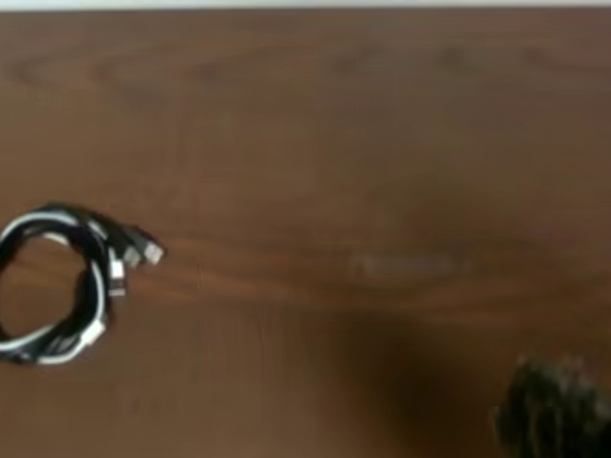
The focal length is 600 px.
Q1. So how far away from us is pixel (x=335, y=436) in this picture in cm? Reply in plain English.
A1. Measured from the camera, pixel (x=335, y=436) is 38 centimetres away.

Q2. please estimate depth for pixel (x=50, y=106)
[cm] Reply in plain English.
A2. From the lens, pixel (x=50, y=106) is about 54 centimetres away.

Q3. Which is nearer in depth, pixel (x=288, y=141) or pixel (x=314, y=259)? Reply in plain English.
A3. From the camera's viewpoint, the closer of pixel (x=288, y=141) and pixel (x=314, y=259) is pixel (x=314, y=259).

